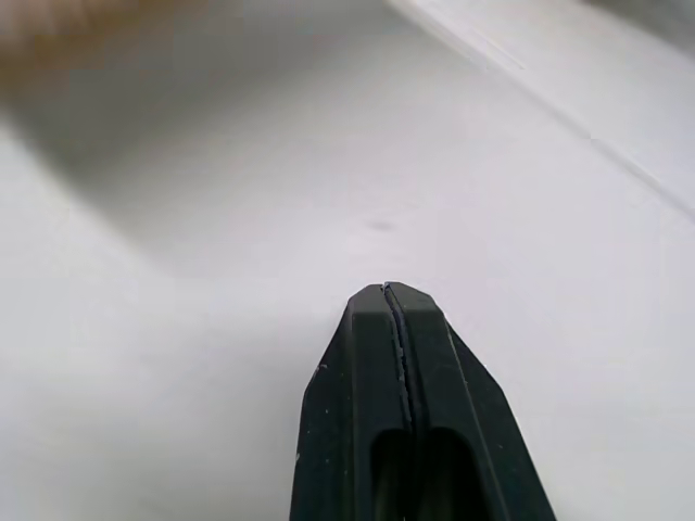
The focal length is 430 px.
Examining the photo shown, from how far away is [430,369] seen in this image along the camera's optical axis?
0.207ft

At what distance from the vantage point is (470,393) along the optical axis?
6.2 cm

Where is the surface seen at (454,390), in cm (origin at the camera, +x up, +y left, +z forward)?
(-1.8, -1.6, 6.1)

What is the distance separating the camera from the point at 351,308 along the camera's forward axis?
7.7 centimetres

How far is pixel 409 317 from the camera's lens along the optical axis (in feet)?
0.234

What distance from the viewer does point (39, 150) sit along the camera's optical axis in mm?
123

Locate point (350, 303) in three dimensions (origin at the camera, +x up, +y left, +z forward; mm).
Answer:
(-8, -1, 80)

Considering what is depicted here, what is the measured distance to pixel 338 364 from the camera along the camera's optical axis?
6.9cm

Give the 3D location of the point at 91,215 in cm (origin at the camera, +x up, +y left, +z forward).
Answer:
(1.3, 7.0, 11.8)

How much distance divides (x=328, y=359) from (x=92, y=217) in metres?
0.087

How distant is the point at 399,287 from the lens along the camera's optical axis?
8.8 centimetres

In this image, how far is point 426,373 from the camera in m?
0.062

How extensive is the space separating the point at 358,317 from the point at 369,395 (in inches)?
0.61

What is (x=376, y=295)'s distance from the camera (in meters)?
0.082
